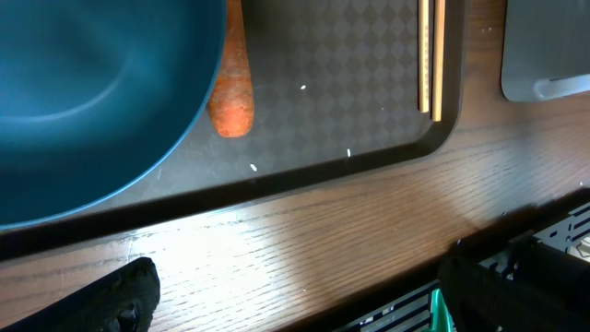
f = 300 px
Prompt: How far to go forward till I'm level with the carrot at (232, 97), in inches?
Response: 4.1 in

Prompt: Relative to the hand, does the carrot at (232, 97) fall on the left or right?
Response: Left

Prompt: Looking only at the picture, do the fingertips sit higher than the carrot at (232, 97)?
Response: No

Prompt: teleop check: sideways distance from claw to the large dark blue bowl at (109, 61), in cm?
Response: 10.6 cm to the left

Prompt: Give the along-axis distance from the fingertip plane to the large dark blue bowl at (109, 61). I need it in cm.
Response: 10.7 cm

